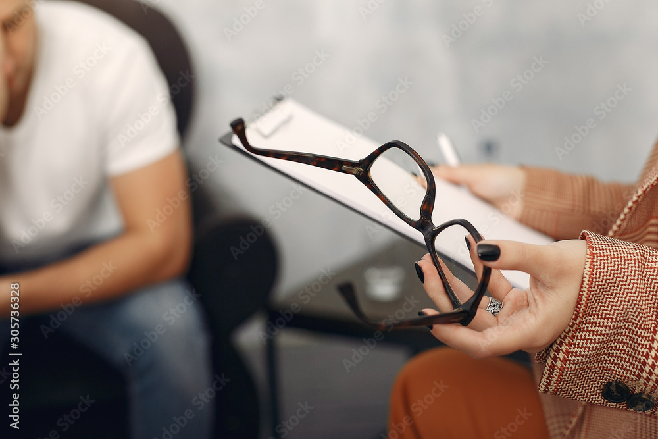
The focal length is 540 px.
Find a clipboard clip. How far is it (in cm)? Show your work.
Pixel: (272, 120)
Endpoints: (256, 130), (289, 110)
Size in the image = √((289 - 256)² + (130 - 110)²) = 39 px
True size ≈ 3.2 cm
Depth = focal length × true size / size in the image = 540 × 3.2 / 39 = 44.3 cm
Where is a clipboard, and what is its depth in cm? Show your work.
Pixel: (354, 193)
Endpoints: (249, 125), (546, 243)
Size in the image = √((546 - 249)² + (243 - 125)²) = 320 px
True size ≈ 27.1 cm
Depth = focal length × true size / size in the image = 540 × 27.1 / 320 = 45.7 cm
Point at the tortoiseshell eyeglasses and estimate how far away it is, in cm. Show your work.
Pixel: (410, 213)
Endpoints: (241, 118), (478, 304)
Size in the image = √((478 - 241)² + (304 - 118)²) = 301 px
True size ≈ 20.2 cm
Depth = focal length × true size / size in the image = 540 × 20.2 / 301 = 36.2 cm
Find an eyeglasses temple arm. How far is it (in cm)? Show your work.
Pixel: (297, 156)
Endpoints: (233, 133), (361, 172)
Size in the image = √((361 - 233)² + (172 - 133)²) = 134 px
True size ≈ 8.9 cm
Depth = focal length × true size / size in the image = 540 × 8.9 / 134 = 35.9 cm
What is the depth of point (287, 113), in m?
0.46
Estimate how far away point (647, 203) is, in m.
0.39
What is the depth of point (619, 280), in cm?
32.7
